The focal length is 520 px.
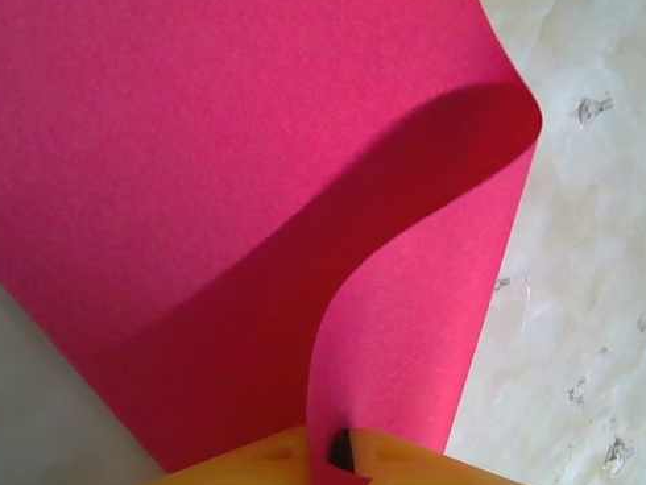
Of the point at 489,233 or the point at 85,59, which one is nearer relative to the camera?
the point at 85,59

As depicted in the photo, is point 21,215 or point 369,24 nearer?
point 21,215

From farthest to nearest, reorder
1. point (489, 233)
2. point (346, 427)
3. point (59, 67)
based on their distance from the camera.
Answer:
point (489, 233)
point (346, 427)
point (59, 67)

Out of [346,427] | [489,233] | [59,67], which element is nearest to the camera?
[59,67]

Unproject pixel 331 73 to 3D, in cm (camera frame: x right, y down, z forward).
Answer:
(0.2, -2.9, 8.9)

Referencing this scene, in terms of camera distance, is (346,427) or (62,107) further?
(346,427)

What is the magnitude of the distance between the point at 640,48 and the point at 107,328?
145 millimetres

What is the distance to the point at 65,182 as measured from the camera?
0.07 meters

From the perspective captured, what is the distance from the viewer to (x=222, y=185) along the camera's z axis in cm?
8.2

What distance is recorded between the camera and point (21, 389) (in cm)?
7.2

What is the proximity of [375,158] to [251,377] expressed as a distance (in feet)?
0.15

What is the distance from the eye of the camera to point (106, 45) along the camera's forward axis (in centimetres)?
7.1

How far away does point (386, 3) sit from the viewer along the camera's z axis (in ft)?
0.30

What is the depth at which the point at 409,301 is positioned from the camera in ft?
0.33

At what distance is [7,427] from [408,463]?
0.187 ft

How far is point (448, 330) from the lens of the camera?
0.357 ft

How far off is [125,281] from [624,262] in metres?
0.14

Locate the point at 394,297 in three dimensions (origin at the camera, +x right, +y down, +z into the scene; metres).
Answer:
(0.014, 0.011, 0.100)

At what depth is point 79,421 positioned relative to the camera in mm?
77

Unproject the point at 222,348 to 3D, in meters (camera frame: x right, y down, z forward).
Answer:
(-0.017, 0.018, 0.086)

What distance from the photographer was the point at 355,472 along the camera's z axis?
73 millimetres

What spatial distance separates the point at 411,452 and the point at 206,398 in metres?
0.03
